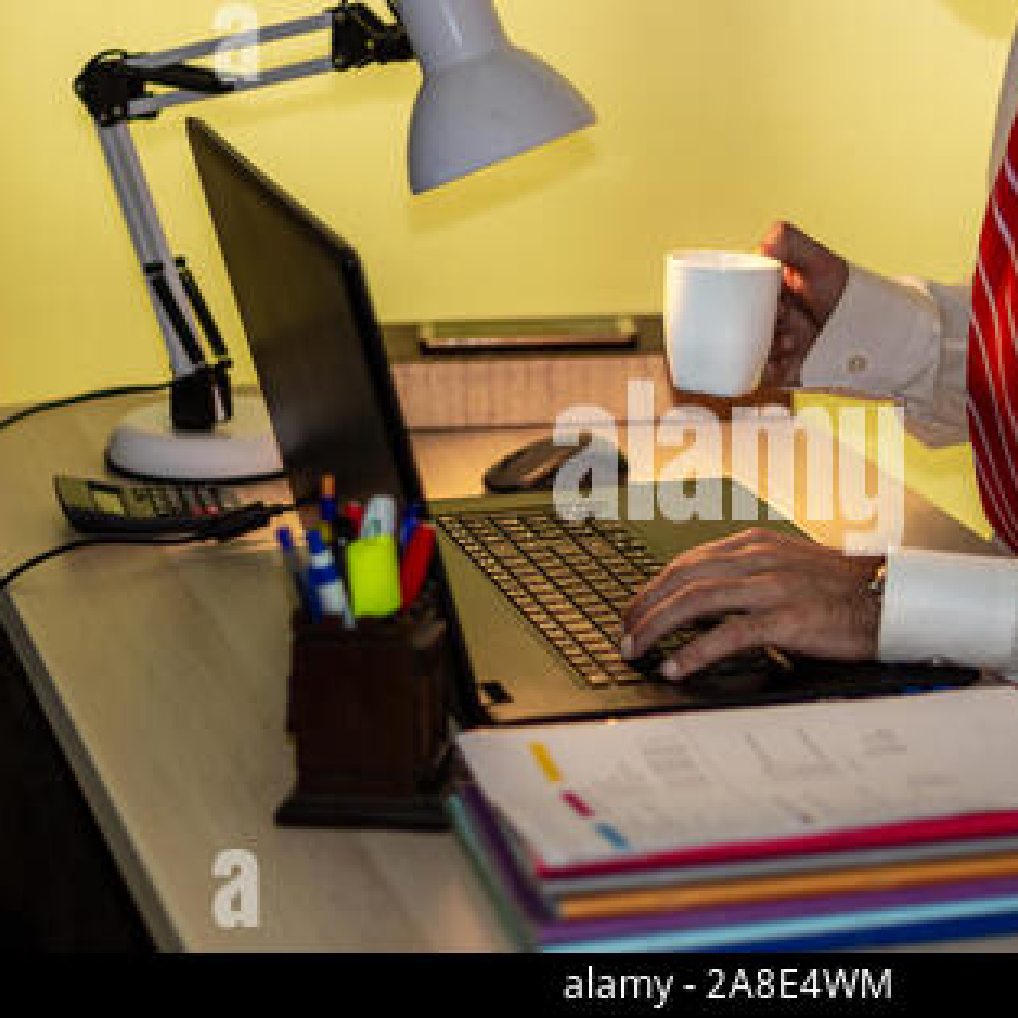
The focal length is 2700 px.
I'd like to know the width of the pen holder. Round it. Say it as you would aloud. Eight centimetres
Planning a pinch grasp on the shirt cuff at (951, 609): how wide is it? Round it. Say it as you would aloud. Seven centimetres
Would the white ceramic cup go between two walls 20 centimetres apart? Yes
